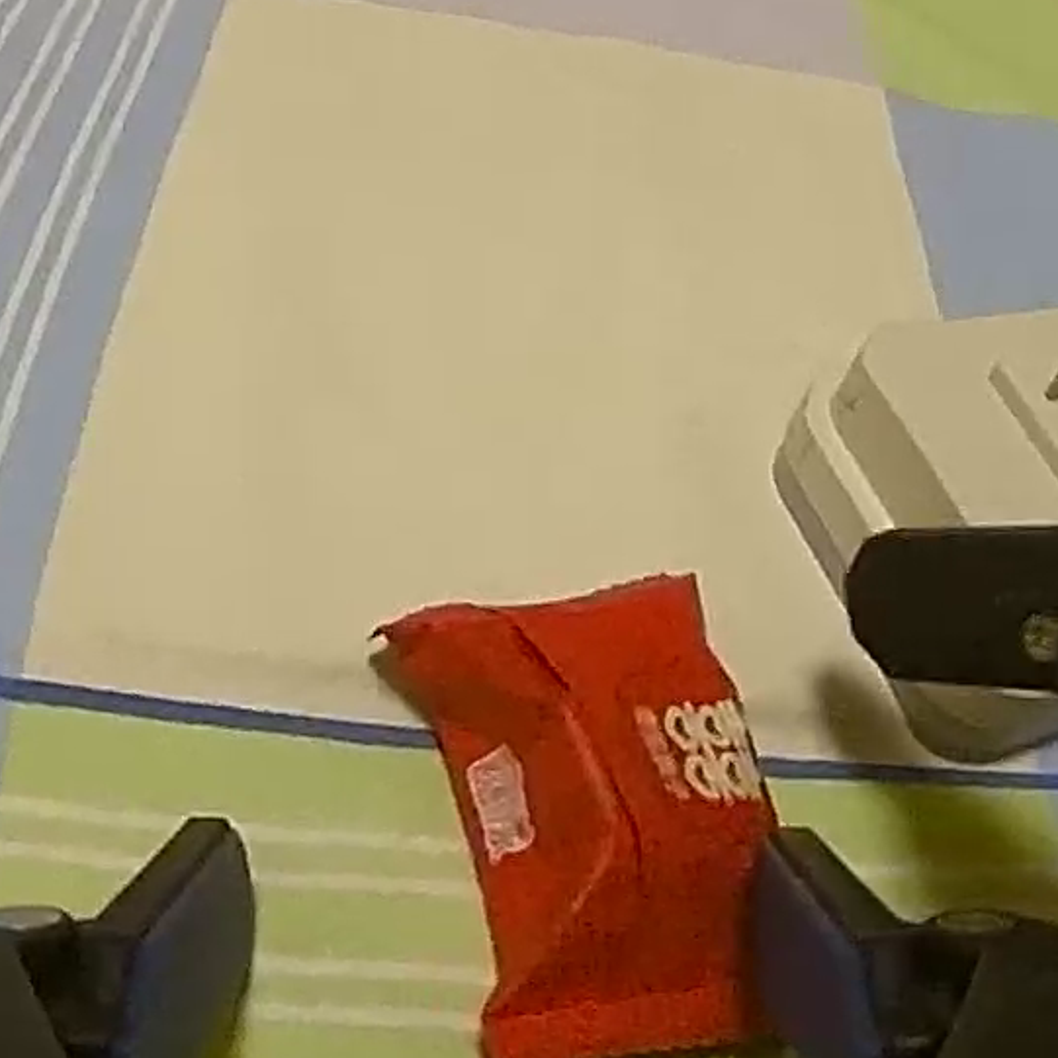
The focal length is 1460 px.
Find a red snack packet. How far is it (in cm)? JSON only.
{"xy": [593, 728], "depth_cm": 16.2}
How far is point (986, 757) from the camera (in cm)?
20.0
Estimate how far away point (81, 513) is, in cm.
19.6
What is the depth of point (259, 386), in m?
0.218
